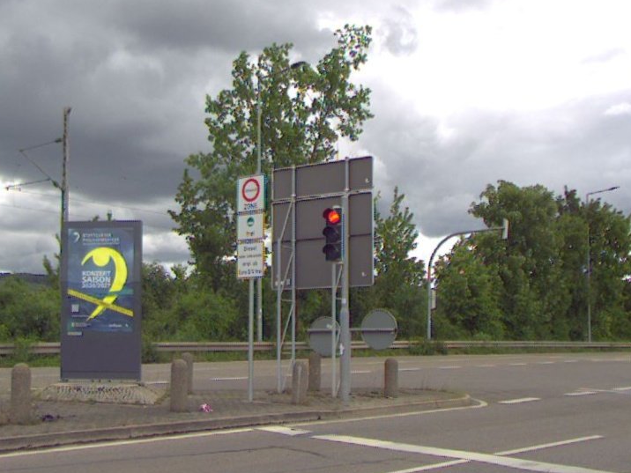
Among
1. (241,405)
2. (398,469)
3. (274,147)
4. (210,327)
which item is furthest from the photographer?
(274,147)

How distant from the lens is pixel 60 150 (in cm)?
3533

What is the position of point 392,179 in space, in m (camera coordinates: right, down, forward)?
(4.01, -2.90, 48.81)

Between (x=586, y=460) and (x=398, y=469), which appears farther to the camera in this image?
(x=586, y=460)

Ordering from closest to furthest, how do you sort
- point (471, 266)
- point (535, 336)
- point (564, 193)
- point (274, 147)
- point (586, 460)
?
point (586, 460) → point (274, 147) → point (471, 266) → point (535, 336) → point (564, 193)

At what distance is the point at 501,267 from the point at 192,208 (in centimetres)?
2594

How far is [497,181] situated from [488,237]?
3.36 meters

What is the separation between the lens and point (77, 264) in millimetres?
14500

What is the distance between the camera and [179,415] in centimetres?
1128

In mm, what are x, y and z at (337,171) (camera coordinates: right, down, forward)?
(355, -1181, 17084)

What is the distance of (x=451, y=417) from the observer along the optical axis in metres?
13.4

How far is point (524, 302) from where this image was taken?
56451 mm

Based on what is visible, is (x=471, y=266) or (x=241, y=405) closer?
(x=241, y=405)

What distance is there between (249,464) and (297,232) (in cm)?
909

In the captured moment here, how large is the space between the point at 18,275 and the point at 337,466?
2512 cm

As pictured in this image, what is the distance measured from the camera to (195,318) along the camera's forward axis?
32.9 metres

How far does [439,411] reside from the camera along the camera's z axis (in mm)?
14190

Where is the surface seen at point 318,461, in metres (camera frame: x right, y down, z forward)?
(0.03, 2.25, 9.04)

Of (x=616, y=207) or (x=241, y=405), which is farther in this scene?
(x=616, y=207)

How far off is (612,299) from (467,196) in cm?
2135

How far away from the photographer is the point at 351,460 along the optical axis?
9084 millimetres

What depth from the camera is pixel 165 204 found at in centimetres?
3514

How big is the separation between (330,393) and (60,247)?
5.34 metres
